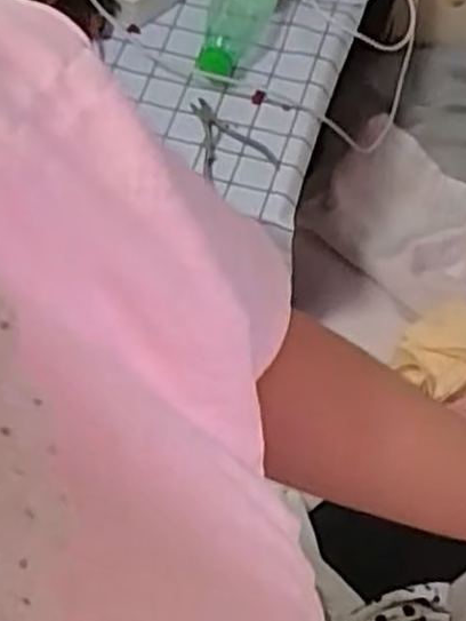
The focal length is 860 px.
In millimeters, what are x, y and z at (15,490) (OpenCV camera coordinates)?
(-50, 42, 199)

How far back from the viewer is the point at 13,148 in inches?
9.09

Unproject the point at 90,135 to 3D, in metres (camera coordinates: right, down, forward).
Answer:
(-0.041, -0.049, 0.256)

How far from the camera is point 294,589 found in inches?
11.64

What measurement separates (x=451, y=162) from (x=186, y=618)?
943mm

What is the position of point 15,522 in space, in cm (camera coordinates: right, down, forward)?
(-5.1, 5.0, 20.0)

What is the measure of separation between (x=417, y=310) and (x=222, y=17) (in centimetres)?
37.6

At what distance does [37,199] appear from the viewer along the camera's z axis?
23.6cm

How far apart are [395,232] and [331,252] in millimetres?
79

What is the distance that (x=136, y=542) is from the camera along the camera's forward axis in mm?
245

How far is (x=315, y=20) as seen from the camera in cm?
91.5

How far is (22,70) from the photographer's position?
0.246 m

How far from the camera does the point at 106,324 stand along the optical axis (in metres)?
0.257

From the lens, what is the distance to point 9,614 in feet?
0.663

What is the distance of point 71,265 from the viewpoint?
0.809 feet
